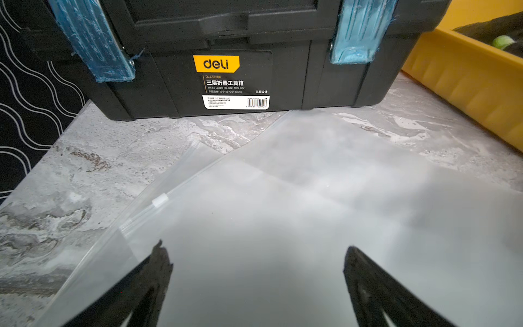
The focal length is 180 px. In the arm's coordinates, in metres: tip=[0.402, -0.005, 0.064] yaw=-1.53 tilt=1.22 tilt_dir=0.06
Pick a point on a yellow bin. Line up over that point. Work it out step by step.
Yellow bin: at (473, 74)
Where the gripper would land: (261, 280)
Offset right in the image ≈ 0.233 m
Offset up in the image ≈ 0.166 m
Image right, in the arm's axes = (cos(yaw), sin(yaw)) = (cos(-1.53), sin(-1.53)) = (0.041, -0.999)
Image up, in the arm's axes = (-sin(yaw), cos(yaw)) = (0.999, 0.041)
Move = offset right · image right + offset up · image up = 0.233 · (0.041, -0.999) + 0.166 · (0.999, 0.041) = (0.175, -0.226) m
Target = tip + move = (0.402, -0.005) + (0.175, -0.226) = (0.577, -0.231) m
Distance to move = √(0.175² + (-0.226)²) = 0.286 m
Already lined up (within 0.02 m)? 0.286 ≥ 0.02, so no
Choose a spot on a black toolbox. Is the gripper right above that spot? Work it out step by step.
Black toolbox: at (276, 35)
Where the gripper would land: (261, 280)
Offset right in the image ≈ 0.021 m
Offset up in the image ≈ 0.165 m
Image right, in the arm's axes = (cos(yaw), sin(yaw)) = (cos(-1.53), sin(-1.53)) = (0.041, -0.999)
Image up, in the arm's axes = (-sin(yaw), cos(yaw)) = (0.999, 0.041)
Move = offset right · image right + offset up · image up = 0.021 · (0.041, -0.999) + 0.165 · (0.999, 0.041) = (0.166, -0.014) m
Target = tip + move = (0.402, -0.005) + (0.166, -0.014) = (0.568, -0.019) m
Distance to move = √(0.166² + (-0.014)²) = 0.167 m
Lined up (within 0.02 m)? 0.167 ≥ 0.02, so no
